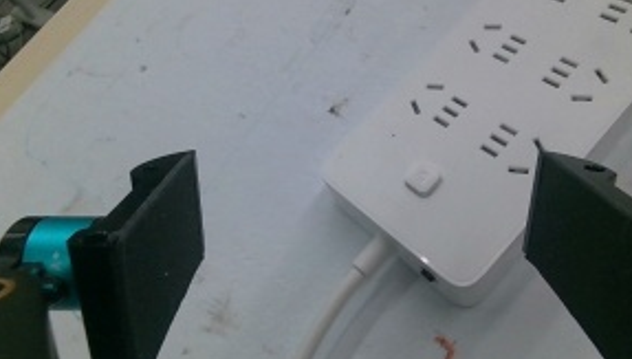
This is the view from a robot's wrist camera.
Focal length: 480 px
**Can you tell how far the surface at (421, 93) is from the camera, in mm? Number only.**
221

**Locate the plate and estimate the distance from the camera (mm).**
not found

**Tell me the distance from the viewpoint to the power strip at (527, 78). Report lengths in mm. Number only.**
208

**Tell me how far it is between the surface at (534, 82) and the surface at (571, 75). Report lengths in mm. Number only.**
15

